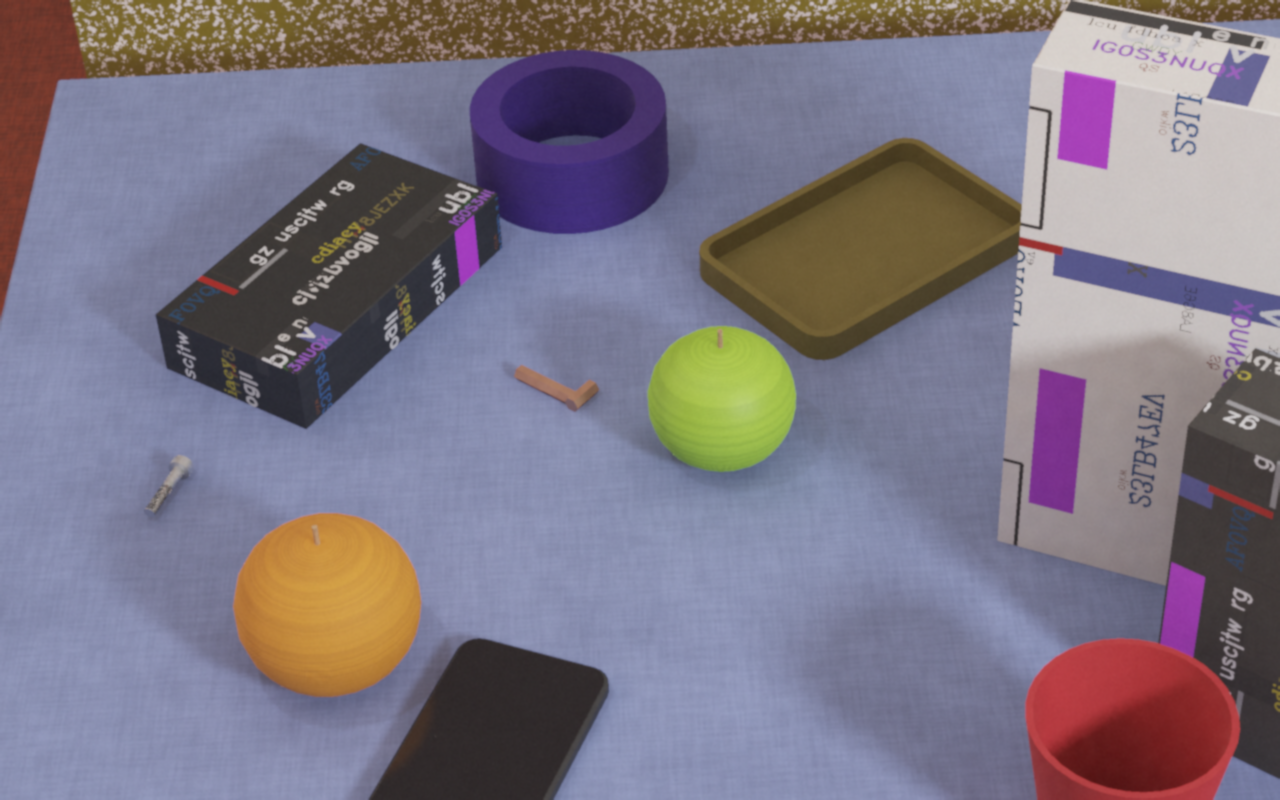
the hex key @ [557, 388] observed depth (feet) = 4.3
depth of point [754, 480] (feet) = 4.2
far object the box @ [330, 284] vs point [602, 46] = point [602, 46]
